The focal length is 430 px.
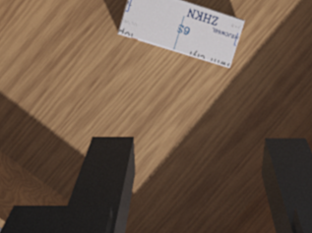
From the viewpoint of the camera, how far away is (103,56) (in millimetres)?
307

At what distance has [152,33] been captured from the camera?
283mm

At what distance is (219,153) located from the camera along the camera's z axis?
328 millimetres

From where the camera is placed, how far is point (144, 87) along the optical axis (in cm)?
31.4
